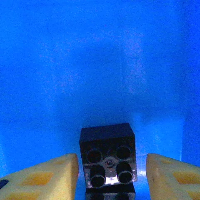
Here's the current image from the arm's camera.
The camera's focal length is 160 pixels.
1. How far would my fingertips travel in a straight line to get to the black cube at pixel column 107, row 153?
0.005 metres
